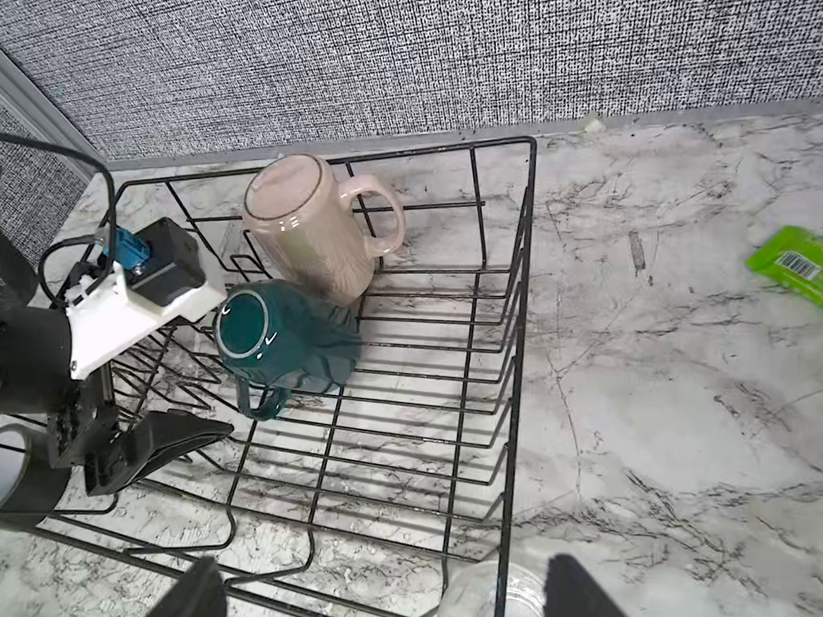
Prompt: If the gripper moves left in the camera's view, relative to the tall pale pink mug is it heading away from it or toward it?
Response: Toward it

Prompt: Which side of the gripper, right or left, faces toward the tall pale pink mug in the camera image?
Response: Left

